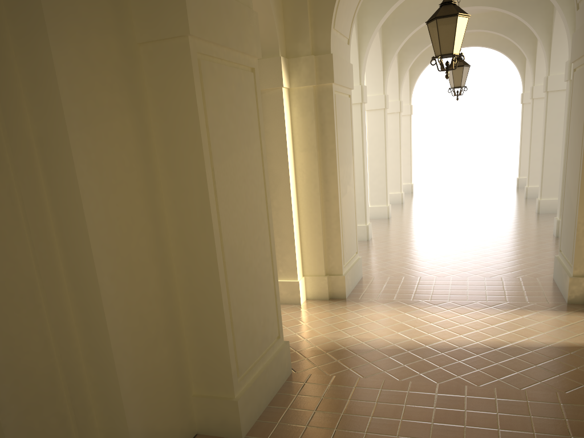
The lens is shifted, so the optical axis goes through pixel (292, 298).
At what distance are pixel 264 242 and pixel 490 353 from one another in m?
3.19

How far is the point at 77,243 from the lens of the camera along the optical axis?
359 centimetres

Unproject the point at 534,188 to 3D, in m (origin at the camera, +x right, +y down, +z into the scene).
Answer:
(9.17, -4.17, 18.91)

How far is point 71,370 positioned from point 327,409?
2.60 meters

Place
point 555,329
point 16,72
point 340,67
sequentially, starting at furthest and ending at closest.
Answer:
point 340,67
point 555,329
point 16,72

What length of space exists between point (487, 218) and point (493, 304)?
27.8 feet

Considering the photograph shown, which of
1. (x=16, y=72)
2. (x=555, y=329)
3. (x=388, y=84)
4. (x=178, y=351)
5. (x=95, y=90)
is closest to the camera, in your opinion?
(x=16, y=72)

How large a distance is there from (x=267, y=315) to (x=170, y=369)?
54.0 inches

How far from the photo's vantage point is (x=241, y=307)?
4896 mm

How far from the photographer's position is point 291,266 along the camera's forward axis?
28.4 ft

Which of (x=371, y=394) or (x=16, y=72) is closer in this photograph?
(x=16, y=72)

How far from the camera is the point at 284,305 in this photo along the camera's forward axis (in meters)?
8.80

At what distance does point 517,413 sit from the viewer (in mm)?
4917

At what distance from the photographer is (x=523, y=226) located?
45.8 ft

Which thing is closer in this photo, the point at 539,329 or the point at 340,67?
the point at 539,329

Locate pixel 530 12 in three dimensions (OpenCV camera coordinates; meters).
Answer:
(6.79, -8.15, 14.21)

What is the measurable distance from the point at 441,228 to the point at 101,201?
12.4 m

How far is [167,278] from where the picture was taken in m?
4.47

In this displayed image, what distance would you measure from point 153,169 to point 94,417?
212cm

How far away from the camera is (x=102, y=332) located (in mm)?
3776

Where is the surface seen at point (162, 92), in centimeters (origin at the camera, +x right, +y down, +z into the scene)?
(-106, -169, 409)

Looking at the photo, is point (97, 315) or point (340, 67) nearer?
point (97, 315)

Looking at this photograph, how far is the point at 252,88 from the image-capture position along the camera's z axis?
5.03 m
